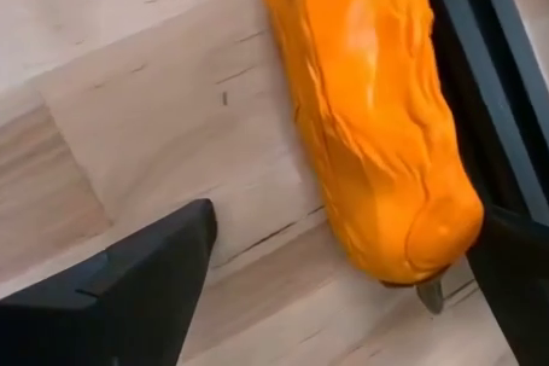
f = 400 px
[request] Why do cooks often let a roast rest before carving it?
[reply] Resting helps the meat keep its juices when it is cut.
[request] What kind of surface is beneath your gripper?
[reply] It is a light wooden surface with visible grain and some dark marks.
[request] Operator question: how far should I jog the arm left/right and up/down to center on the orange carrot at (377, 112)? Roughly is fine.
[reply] 6 millimetres to the right, 32 millimetres up
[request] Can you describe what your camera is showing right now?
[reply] A bright orange, wrinkled, glossy object that looks like a toy carrot lies on a light wooden surface between the black jaws of a gripper.
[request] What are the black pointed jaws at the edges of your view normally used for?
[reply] They are normally used for gripping and picking up objects.
